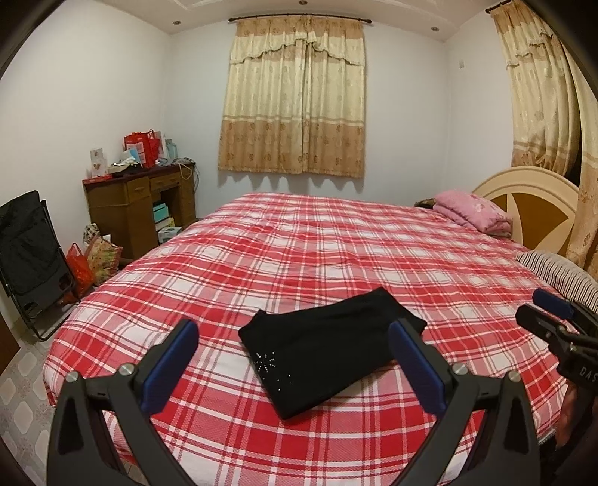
line length the cluttered wooden desk seen at (142, 202) to the surface at (297, 155) = 1.48 meters
the red plaid bed seen at (336, 254) z-depth = 0.67 meters
pink folded blanket (x, y) = (475, 211)
